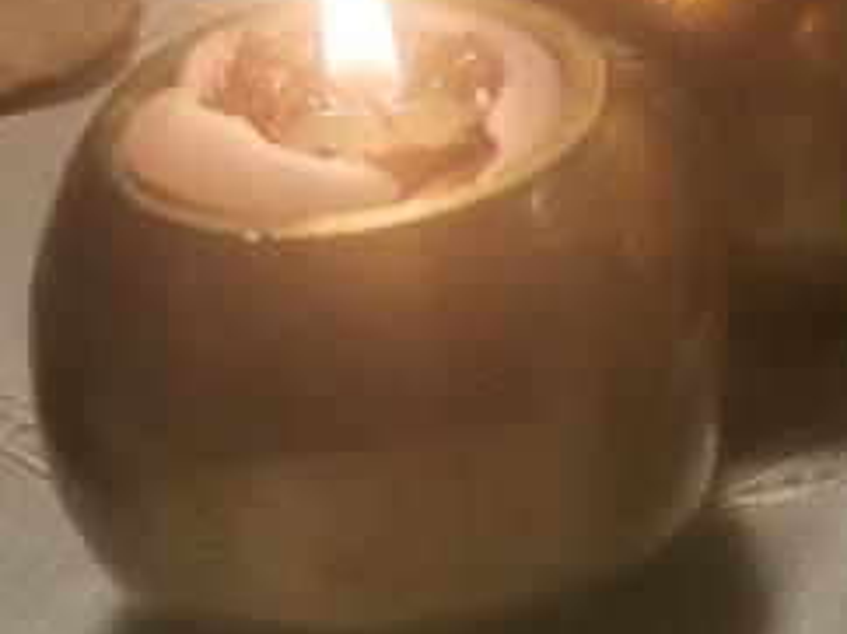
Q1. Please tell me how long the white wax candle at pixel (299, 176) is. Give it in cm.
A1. Approximately 5.7 cm.

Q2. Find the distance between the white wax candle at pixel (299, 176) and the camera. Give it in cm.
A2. Approximately 50.9 cm.

